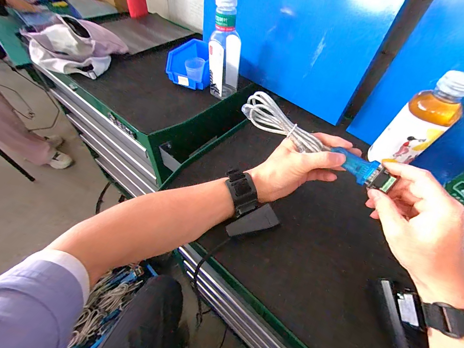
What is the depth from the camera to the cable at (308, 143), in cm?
29.2
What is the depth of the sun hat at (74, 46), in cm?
56.3
